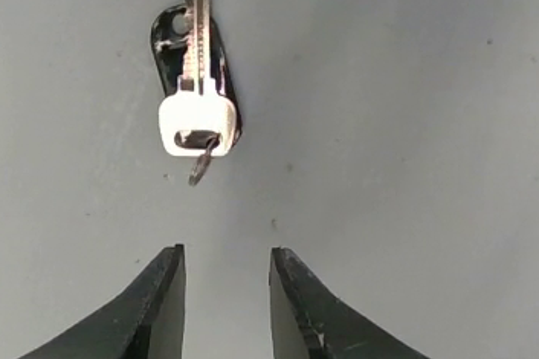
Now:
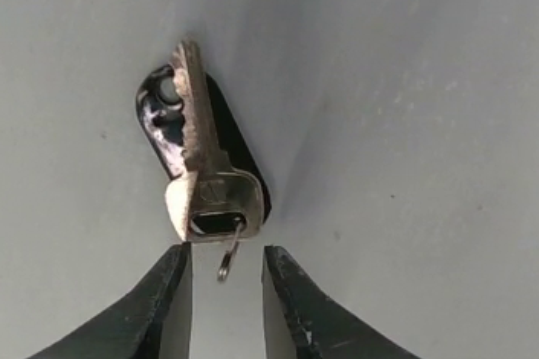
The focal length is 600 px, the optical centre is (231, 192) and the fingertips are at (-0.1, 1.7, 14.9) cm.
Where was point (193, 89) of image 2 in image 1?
[197, 28]
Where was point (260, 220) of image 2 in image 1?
[230, 142]
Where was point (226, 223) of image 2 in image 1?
[202, 141]
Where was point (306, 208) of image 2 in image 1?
[270, 139]
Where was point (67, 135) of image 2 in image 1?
[90, 49]
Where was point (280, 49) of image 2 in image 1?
[270, 7]
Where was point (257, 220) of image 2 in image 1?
[228, 142]
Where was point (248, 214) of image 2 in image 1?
[222, 135]
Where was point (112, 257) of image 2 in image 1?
[104, 161]
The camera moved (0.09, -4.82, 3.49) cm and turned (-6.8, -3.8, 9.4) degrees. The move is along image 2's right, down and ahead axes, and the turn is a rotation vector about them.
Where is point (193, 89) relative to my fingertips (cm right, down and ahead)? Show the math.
In image 1: (197, 28)
Lens distortion: small
With the camera's turn undone = (197, 28) rotated by (6.8, 3.8, -9.4) degrees = (203, -46)
Disparity in y = -46 - 89 = -135 px
Pixels from centre = -46 - 192 = -238 px
Depth = (focal length * move down - pixels from centre * move ahead) / disparity = (600 * (-4.82) - (-238) * 3.49) / (-135) = (-2892 - (-830.62)) / (-135) = -2061.38 / (-135) = 15.3 cm
Right of the camera = (x - centre x) * depth / focal length = (193 - 231) * 15.3 / 600 = -1.0 cm
Down from the camera = (y - centre y) * depth / focal length = (89 - 192) * 15.3 / 600 = -2.6 cm
From the fingertips = (right, down, depth) - fingertips = (-1.0, -2.6, 15.3) - (-0.1, 1.7, 14.9) = (-0.9, -4.3, 0.4) cm
Between the fingers? no
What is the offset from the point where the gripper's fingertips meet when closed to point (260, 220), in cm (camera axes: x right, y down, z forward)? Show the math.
In image 1: (230, 142)
Lens distortion: small
With the camera's turn undone = (230, 142) rotated by (6.8, 3.8, -9.4) degrees = (256, 67)
Disparity in y = 67 - 220 = -153 px
Pixels from centre = 67 - 192 = -125 px
Depth = (focal length * move down - pixels from centre * move ahead) / disparity = (600 * (-4.82) - (-125) * 3.49) / (-153) = (-2892 - (-436.25)) / (-153) = -2455.75 / (-153) = 16.1 cm
Right of the camera = (x - centre x) * depth / focal length = (260 - 231) * 16.1 / 600 = 0.8 cm
Down from the camera = (y - centre y) * depth / focal length = (220 - 192) * 16.1 / 600 = 0.8 cm
From the fingertips = (right, down, depth) - fingertips = (0.8, 0.8, 16.1) - (-0.1, 1.7, 14.9) = (0.9, -0.9, 1.2) cm
Between the fingers? maybe
